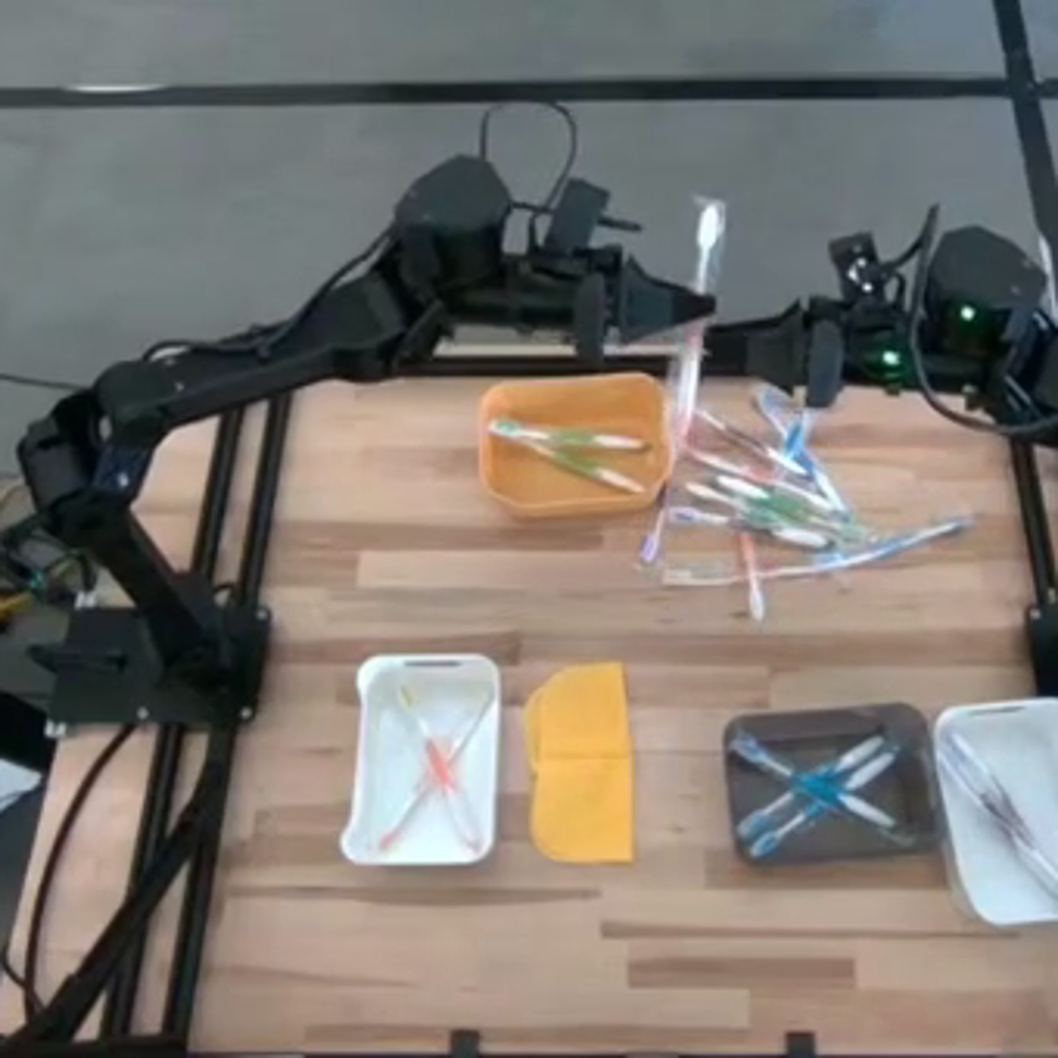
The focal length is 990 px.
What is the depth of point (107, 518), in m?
0.70
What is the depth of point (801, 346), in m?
0.70
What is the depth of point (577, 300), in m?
0.67
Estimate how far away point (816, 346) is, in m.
0.66
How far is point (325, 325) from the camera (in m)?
0.71
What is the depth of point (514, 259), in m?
0.74
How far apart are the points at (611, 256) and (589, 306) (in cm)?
18.1
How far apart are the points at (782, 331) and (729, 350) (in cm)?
4.3
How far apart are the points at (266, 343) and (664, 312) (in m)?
0.29
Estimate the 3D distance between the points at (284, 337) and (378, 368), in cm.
6.8
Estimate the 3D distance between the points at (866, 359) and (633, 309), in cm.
17.6
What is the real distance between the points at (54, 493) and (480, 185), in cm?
35.8
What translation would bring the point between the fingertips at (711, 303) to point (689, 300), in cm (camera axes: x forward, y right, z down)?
-1.1, -1.7, 0.0
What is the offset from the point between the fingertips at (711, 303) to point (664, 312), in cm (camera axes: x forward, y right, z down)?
-1.0, -3.6, 0.9
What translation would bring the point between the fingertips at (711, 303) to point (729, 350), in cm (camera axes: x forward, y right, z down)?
-1.9, 1.2, 3.8
